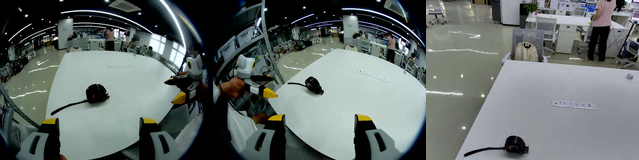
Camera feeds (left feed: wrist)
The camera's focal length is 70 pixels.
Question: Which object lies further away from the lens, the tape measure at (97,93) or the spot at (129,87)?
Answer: Of the tape measure at (97,93) and the spot at (129,87), the camera is farther from the spot at (129,87).

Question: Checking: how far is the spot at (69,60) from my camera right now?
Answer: The range from the camera to the spot at (69,60) is 0.685 meters.

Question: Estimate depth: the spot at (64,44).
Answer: The range from the camera to the spot at (64,44) is 4.049 meters.

